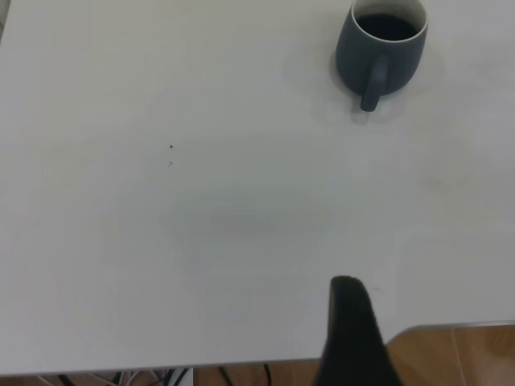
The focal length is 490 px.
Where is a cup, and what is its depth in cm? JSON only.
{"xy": [381, 40], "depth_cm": 49.6}
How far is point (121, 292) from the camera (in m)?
0.48
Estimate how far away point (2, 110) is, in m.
0.57
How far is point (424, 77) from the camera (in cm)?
58.6
